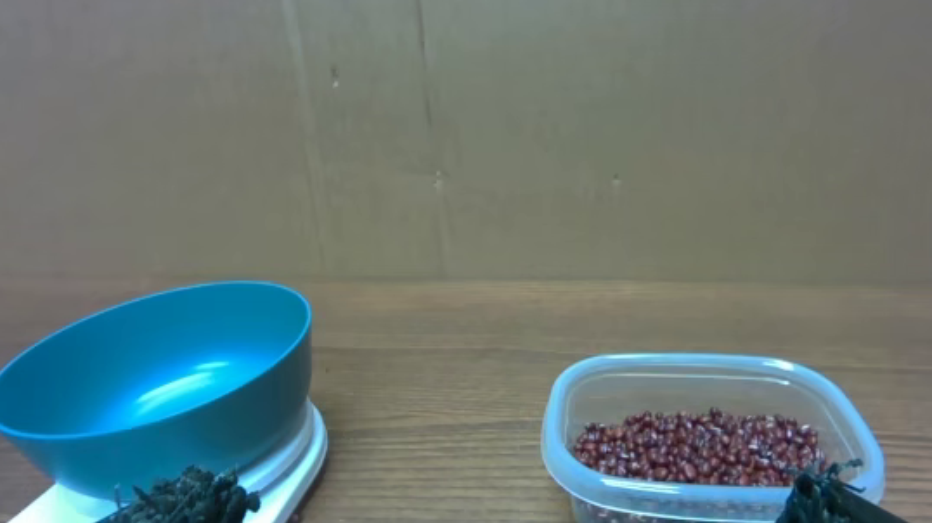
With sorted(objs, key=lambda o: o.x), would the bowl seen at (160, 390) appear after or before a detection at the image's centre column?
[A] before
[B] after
A
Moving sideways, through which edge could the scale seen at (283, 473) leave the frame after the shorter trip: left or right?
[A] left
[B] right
A
